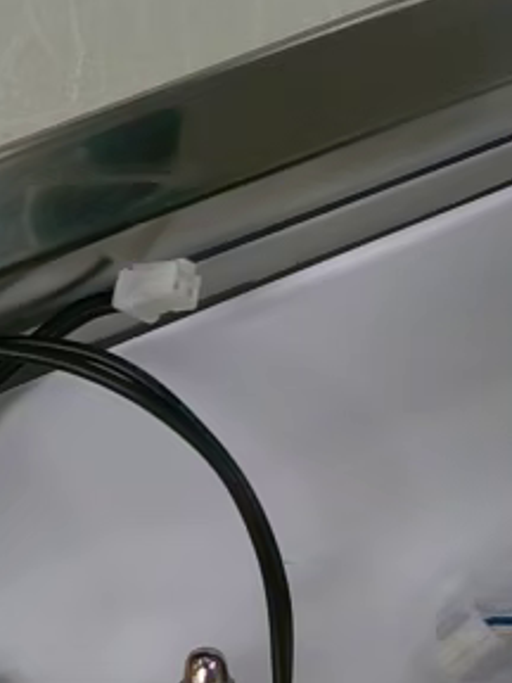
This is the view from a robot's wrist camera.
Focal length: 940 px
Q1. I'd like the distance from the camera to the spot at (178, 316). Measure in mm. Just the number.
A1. 124

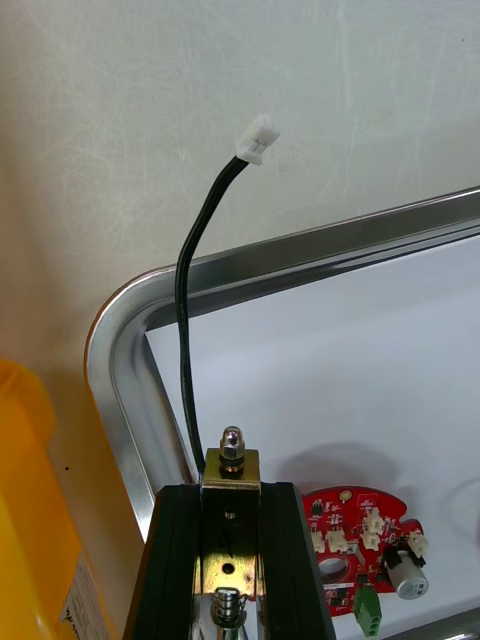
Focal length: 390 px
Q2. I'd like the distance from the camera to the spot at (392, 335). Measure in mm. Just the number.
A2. 186

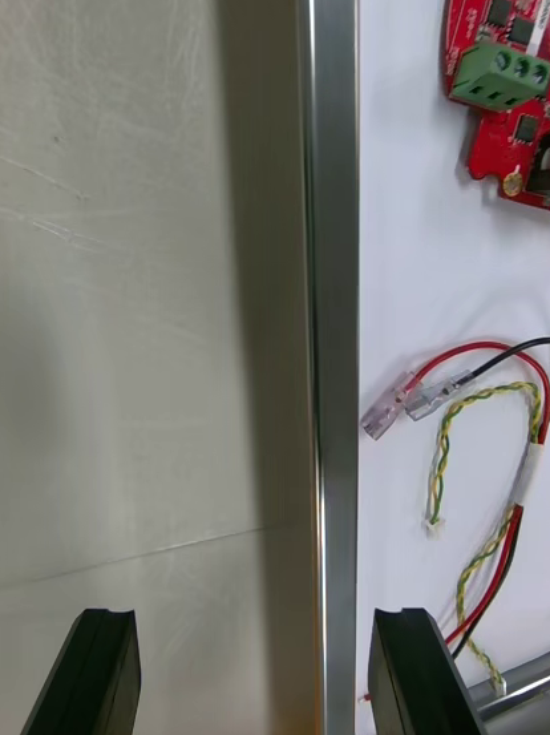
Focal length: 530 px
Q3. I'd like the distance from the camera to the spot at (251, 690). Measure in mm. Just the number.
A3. 182

